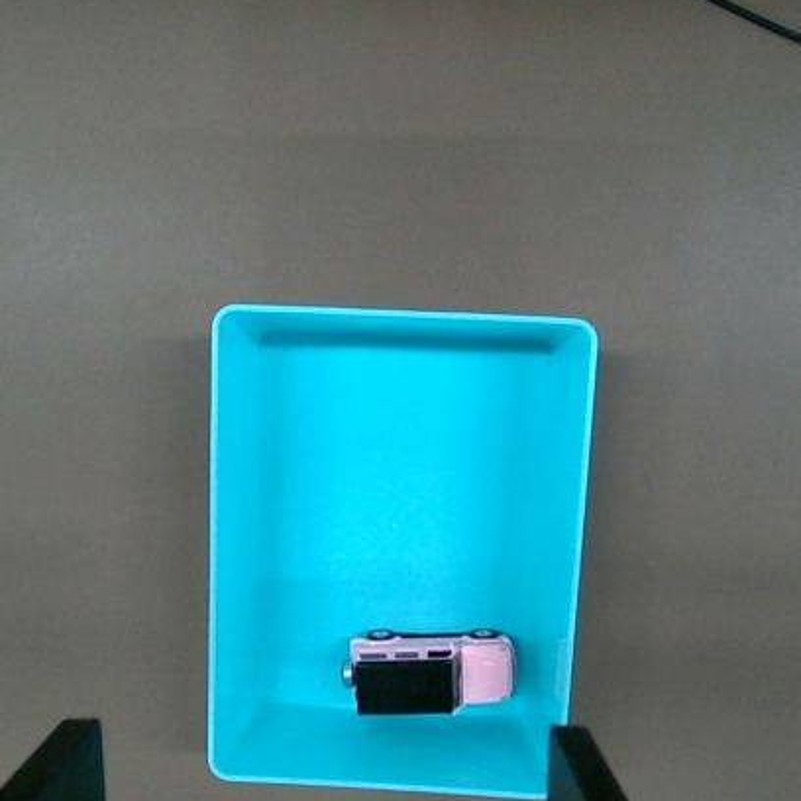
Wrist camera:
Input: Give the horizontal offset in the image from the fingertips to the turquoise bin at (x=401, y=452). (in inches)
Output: To be in line with the turquoise bin at (x=401, y=452), the fingertips should slide 1.1 in right.
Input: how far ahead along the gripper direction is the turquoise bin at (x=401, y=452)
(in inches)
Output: Measured along the approach axis, the fingertips are short of the turquoise bin at (x=401, y=452) by 16.1 in.
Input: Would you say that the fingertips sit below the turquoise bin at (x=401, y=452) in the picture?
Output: Yes.
